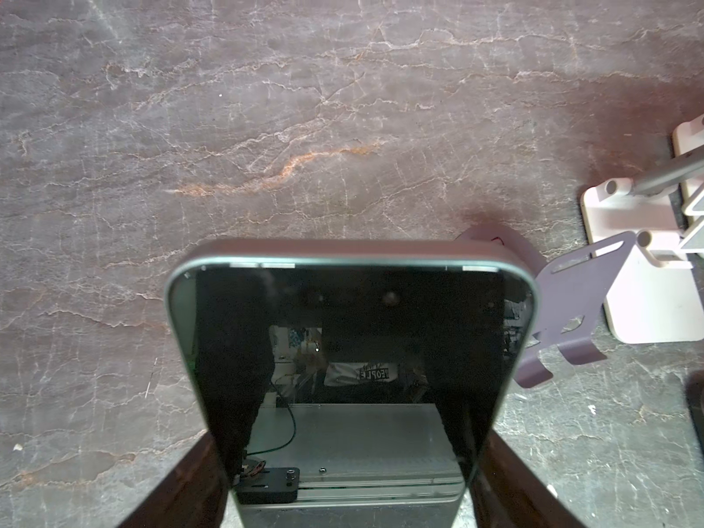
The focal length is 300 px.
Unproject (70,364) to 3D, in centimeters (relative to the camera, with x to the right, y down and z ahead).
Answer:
(-19.9, 6.6, 20.6)

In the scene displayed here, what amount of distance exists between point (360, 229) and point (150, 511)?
192mm

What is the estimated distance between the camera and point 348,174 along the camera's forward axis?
24.2 cm

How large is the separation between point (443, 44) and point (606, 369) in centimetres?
28.0

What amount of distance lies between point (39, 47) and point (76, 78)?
52mm

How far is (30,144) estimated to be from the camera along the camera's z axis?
244 mm

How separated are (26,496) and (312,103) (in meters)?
0.329

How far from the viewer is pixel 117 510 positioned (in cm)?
18.7

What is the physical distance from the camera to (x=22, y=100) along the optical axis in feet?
0.832

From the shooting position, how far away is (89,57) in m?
0.265

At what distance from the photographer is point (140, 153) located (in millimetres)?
244

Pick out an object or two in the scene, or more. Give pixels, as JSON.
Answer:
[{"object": "phone", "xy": [339, 348]}]

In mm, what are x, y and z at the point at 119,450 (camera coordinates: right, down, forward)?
(-155, 116, 195)

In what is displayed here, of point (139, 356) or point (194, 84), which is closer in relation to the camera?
point (139, 356)

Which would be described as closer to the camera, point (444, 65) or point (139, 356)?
point (139, 356)

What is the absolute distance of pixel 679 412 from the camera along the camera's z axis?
206 millimetres

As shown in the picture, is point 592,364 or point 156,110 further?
point 156,110

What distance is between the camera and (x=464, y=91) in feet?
0.858
